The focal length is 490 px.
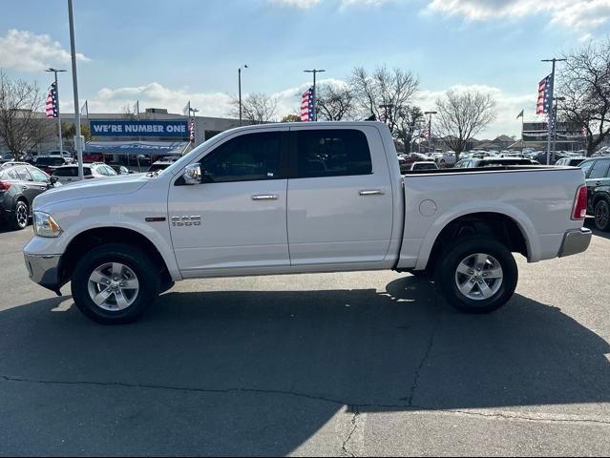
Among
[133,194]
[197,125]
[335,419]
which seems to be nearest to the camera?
[335,419]

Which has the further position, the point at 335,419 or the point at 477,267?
the point at 477,267

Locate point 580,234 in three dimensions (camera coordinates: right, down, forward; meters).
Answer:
(3.03, 0.06, 5.41)

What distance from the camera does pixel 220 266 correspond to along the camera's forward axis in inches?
206

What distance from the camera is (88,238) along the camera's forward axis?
213 inches

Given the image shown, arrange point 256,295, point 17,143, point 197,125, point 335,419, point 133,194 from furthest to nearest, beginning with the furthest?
point 197,125
point 17,143
point 256,295
point 133,194
point 335,419

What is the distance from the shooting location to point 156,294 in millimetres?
5267

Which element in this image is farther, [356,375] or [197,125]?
[197,125]

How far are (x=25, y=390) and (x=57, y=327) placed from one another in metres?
1.53

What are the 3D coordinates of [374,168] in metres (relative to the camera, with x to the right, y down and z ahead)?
(0.74, -0.65, 5.25)

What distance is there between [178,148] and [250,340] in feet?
112

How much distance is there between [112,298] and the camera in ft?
17.3

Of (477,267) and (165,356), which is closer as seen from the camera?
(165,356)

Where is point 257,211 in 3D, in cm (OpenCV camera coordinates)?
(-49, -18, 511)

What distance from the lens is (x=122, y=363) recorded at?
4.31 metres

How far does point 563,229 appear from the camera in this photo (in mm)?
5411

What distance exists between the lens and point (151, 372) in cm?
410

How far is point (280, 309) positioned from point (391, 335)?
4.72 feet

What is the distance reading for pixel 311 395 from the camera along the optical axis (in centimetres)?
365

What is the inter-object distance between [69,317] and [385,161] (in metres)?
3.94

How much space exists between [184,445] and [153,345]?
182 centimetres

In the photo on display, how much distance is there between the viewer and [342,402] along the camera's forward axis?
3545 mm

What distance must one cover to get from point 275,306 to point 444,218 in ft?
7.17
